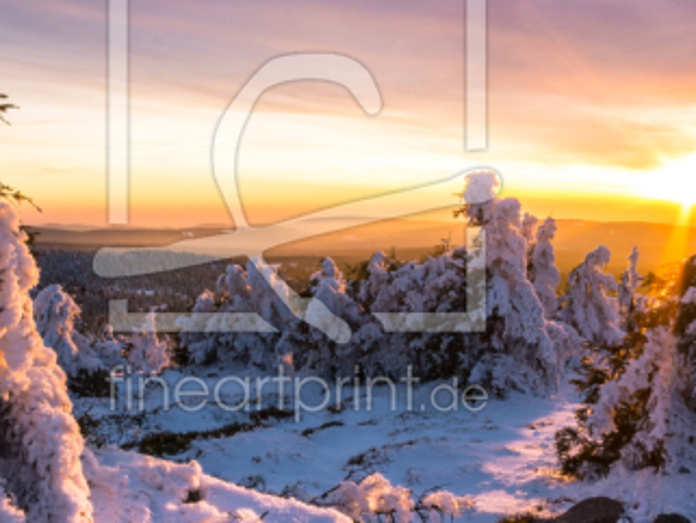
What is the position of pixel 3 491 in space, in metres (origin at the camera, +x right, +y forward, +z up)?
(-3.32, 6.37, -2.17)

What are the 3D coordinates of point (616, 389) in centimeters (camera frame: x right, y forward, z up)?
(611, 1633, -284)

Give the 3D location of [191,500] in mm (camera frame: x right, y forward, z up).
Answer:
(-2194, 9369, -3215)

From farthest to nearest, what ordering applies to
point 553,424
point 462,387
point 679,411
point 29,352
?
point 462,387, point 553,424, point 679,411, point 29,352

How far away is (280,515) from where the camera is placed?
31.8 ft

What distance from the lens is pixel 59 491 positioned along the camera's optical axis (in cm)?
672

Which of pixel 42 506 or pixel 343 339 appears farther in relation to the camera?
pixel 343 339

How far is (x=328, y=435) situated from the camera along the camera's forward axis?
26534 millimetres

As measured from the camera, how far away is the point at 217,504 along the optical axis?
9510 mm

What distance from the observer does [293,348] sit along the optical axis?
42.7 m

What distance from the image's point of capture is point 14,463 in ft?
22.7

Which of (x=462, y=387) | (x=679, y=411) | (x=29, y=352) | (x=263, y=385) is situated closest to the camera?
(x=29, y=352)

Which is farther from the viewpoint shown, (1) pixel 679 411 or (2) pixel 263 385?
(2) pixel 263 385

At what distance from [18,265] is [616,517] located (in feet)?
30.0

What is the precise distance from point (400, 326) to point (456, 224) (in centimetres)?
676

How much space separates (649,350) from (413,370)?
72.1ft

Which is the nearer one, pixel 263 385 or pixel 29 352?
pixel 29 352

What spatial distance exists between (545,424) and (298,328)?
1956cm

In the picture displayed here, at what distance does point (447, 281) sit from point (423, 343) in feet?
11.9

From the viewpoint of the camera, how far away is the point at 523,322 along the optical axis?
31960 millimetres

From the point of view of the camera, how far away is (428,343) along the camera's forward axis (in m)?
36.8

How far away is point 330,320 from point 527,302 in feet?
41.0

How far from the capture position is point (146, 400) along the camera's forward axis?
33.1m
